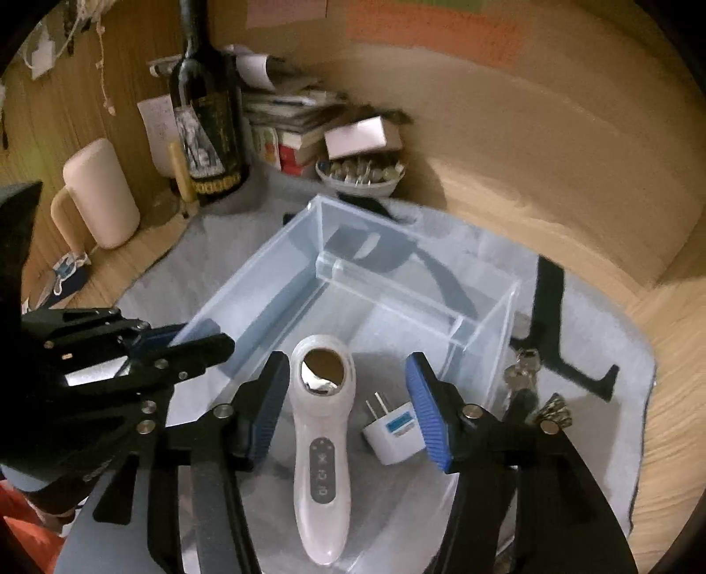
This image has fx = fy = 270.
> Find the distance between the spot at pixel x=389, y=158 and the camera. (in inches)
11.8
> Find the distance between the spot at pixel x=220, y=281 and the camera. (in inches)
9.5
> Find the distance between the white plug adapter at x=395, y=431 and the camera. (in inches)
5.3
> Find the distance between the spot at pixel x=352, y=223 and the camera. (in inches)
7.8
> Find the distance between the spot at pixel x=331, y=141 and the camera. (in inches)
11.0
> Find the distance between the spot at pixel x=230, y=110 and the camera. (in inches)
8.4
